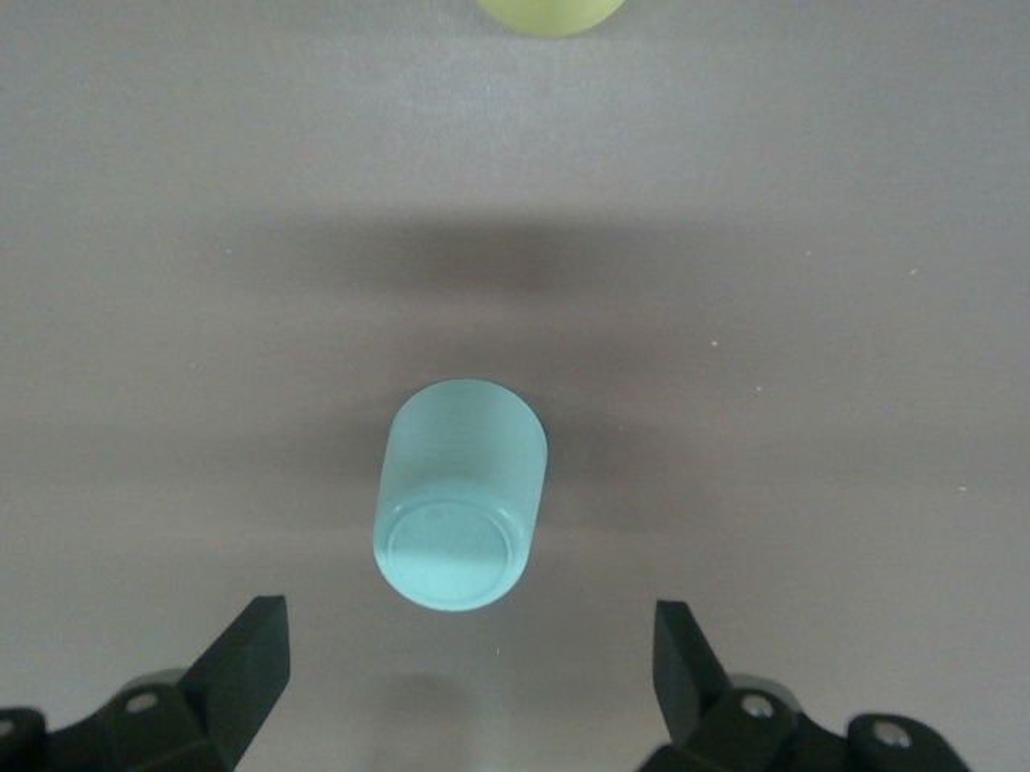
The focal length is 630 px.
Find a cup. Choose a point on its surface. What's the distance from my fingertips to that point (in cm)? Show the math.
Where the fingertips would meet: at (478, 615), depth ≈ 16.4 cm
Cup: at (454, 497), depth ≈ 21.7 cm
Forward = object depth − fingertip depth = 21.7 − 16.4 = 5.3 cm
Right of the fingertips ≈ -1.2 cm
Down from the fingertips ≈ -2.2 cm
Straight-line distance = √(forward² + right² + down²) = √(5.3² + (-1.2)² + (-2.2)²) = 5.9 cm
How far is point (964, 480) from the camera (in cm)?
30.9
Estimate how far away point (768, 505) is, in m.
0.313
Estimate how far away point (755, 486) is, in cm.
30.9
